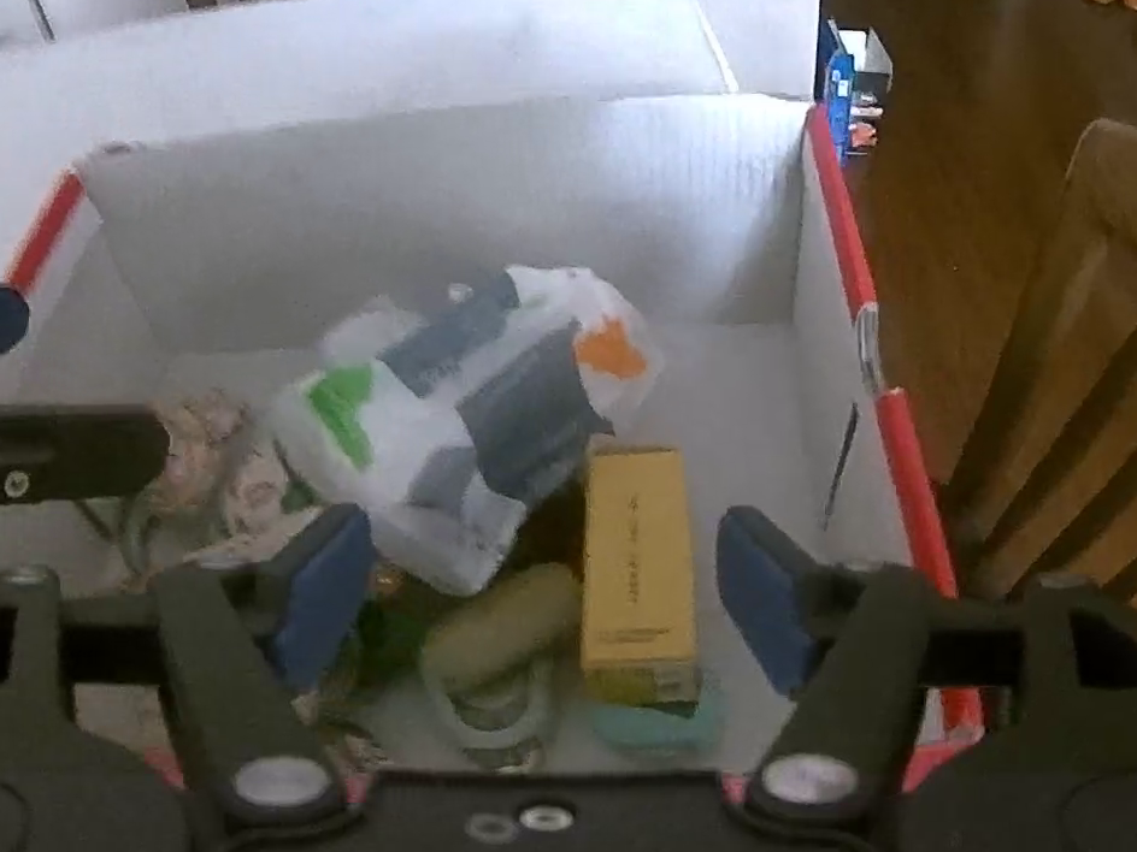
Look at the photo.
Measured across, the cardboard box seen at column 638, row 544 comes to three centimetres.
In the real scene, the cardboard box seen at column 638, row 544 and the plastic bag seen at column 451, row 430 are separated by six centimetres, point to point.
